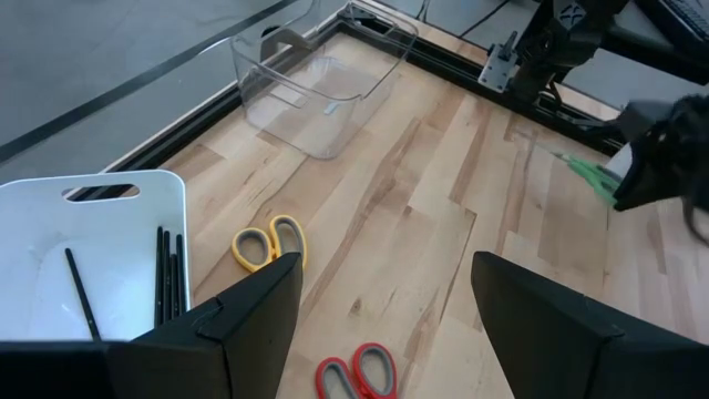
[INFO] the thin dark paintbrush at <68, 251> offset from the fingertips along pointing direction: 20cm
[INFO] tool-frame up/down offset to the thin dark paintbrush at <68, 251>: down 10cm
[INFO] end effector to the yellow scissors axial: 27cm
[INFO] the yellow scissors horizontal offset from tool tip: left 9cm
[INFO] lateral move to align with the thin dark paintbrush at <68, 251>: left 28cm
